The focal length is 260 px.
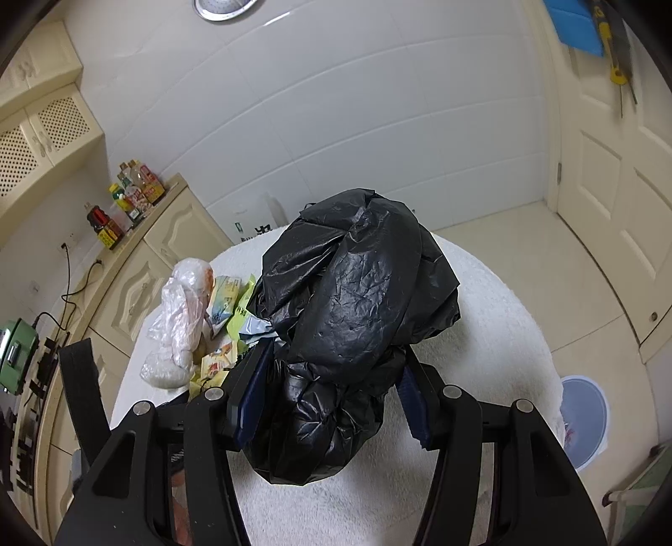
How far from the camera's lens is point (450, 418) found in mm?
63

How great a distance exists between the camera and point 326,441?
81 millimetres

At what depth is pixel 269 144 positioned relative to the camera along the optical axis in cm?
90.6

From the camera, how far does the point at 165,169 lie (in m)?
0.95

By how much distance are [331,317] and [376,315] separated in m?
0.01

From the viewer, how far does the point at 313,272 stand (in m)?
0.09

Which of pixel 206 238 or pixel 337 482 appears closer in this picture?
pixel 337 482

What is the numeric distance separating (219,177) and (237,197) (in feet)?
0.41

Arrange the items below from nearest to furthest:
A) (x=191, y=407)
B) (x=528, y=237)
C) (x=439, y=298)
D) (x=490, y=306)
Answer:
(x=191, y=407) → (x=439, y=298) → (x=490, y=306) → (x=528, y=237)

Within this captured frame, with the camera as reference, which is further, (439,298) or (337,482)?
(337,482)

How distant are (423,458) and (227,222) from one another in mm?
1243

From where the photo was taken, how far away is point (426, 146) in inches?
34.84

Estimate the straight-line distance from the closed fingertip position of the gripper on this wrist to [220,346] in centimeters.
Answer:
17.0

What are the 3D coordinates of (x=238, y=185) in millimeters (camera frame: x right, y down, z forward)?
(-394, -391, 1032)

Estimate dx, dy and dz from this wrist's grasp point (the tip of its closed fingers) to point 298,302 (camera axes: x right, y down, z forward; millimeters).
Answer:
(-12, -27, -34)

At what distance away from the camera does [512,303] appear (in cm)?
16.3

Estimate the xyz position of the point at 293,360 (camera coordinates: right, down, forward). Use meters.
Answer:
(-0.013, 0.031, 0.091)

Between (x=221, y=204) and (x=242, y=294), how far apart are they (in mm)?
982

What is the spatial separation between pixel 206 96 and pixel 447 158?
999mm

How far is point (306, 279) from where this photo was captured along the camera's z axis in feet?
0.31

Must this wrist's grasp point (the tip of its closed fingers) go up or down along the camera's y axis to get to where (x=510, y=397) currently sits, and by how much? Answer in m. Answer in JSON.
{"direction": "down", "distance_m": 0.041}

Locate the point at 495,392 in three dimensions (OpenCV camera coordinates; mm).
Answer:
(107, 75, 129)

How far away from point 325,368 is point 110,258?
1092 mm

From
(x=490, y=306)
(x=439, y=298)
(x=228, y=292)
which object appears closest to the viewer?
(x=439, y=298)

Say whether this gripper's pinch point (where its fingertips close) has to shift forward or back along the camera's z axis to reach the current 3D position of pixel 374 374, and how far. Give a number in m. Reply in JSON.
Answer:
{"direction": "back", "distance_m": 0.036}

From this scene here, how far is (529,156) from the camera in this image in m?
0.83

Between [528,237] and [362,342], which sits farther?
[528,237]
